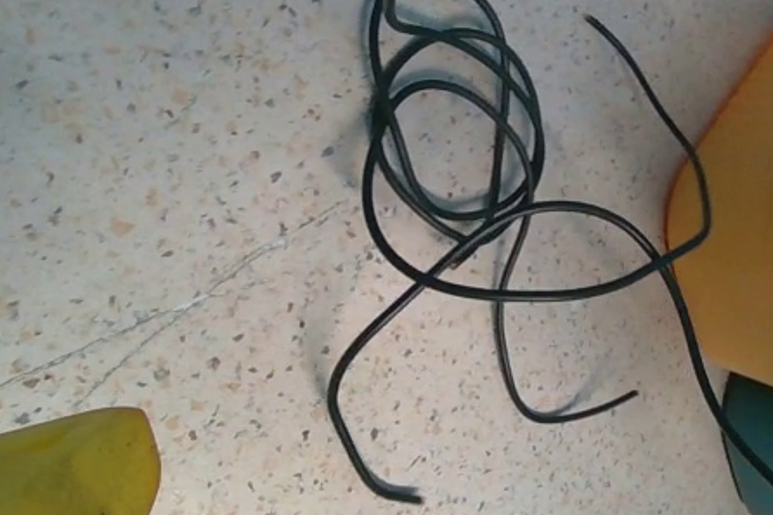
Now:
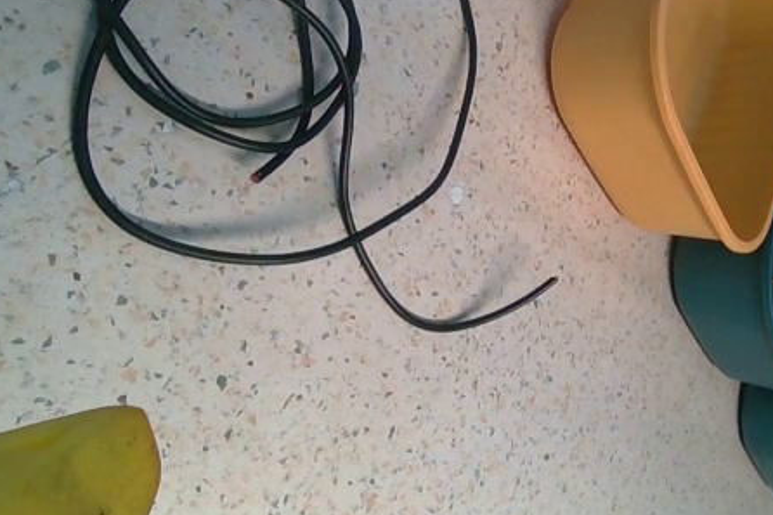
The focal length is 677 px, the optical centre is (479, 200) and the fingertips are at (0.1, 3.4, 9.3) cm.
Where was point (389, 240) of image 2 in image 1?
[518, 334]
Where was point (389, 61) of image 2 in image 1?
[552, 180]
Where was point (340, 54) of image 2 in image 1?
[528, 164]
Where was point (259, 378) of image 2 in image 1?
[399, 437]
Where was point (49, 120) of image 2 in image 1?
[316, 194]
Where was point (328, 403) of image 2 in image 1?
[442, 469]
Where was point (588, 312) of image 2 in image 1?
[651, 429]
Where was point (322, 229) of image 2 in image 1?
[473, 316]
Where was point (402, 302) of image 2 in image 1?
[517, 390]
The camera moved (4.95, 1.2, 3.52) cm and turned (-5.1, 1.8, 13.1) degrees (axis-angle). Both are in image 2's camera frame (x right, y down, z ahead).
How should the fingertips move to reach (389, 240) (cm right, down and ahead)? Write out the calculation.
In image 1: (518, 334)
Lens distortion: small
With the camera's turn undone = (518, 334) rotated by (5.1, -1.8, -13.1) degrees = (519, 263)
Shift in x = 519 - 389 = 130 px
Pixels from centre = 519 - 479 = 40 px
Depth = (focal length × move right - pixels from centre × move ahead) / shift = (677 × 4.95 - 40 × 3.52) / 130 = (3351.15 - 140.8) / 130 = 3210.35 / 130 = 24.7 cm
Right of the camera = (x - centre x) × depth / focal length = (389 - 479) × 24.7 / 677 = -3.3 cm
Down from the camera = (y - centre y) × depth / focal length = (240 - 200) × 24.7 / 677 = 1.5 cm
From the fingertips = (right, down, depth) - fingertips = (-3.3, 1.5, 24.7) - (0.1, 3.4, 9.3) = (-3.4, -1.9, 15.4) cm
Would closing now pinch that exact spot? no
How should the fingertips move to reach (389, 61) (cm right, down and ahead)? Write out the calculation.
In image 1: (552, 180)
Lens distortion: small
With the camera's turn undone = (552, 180) rotated by (5.1, -1.8, -13.1) degrees = (518, 106)
Shift in x = 518 - 389 = 129 px
Pixels from centre = 518 - 479 = 39 px
Depth = (focal length × move right - pixels from centre × move ahead) / shift = (677 × 4.95 - 39 × 3.52) / 129 = (3351.15 - 137.28) / 129 = 3213.87 / 129 = 24.9 cm
Right of the camera = (x - centre x) × depth / focal length = (389 - 479) × 24.9 / 677 = -3.3 cm
Down from the camera = (y - centre y) × depth / focal length = (61 - 200) × 24.9 / 677 = -5.1 cm
From the fingertips = (right, down, depth) - fingertips = (-3.3, -5.1, 24.9) - (0.1, 3.4, 9.3) = (-3.4, -8.5, 15.6) cm
Would closing now pinch that exact spot? no
